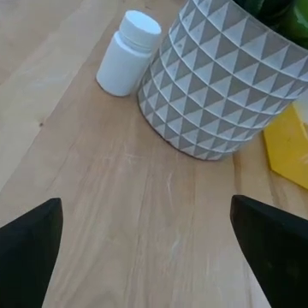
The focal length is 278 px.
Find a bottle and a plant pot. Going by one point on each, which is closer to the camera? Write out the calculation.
Bottle: at (126, 52), depth ≈ 24.2 cm
Plant pot: at (229, 86), depth ≈ 21.1 cm
Depths: 21.1 < 24.2
Answer: plant pot
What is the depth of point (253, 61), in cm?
19.4
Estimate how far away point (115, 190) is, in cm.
20.9
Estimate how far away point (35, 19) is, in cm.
30.3
